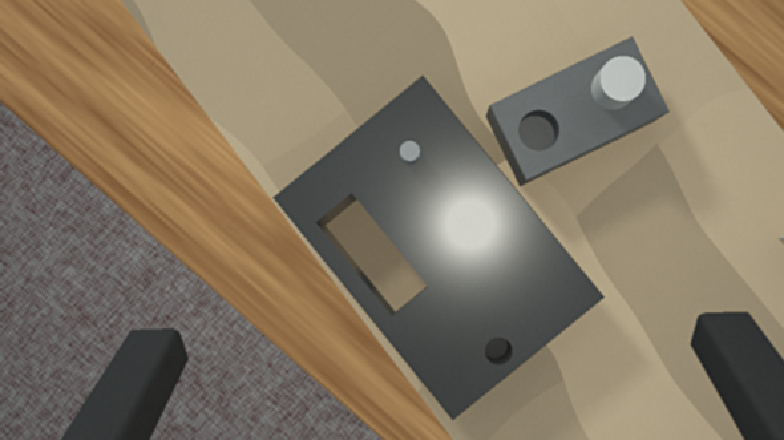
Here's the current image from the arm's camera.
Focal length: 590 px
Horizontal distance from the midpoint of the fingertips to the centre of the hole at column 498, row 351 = 0.039 m
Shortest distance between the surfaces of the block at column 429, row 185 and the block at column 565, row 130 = 0.006 m
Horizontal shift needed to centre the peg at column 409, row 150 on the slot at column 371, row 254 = 0.049 m
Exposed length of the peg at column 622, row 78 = 0.015 m
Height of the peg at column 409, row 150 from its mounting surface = 0.010 m
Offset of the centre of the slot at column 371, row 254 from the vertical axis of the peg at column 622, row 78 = 0.135 m
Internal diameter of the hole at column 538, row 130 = 0.019 m
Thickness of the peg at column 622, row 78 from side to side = 0.020 m
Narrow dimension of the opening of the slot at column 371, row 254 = 0.021 m
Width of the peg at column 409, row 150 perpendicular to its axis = 0.009 m
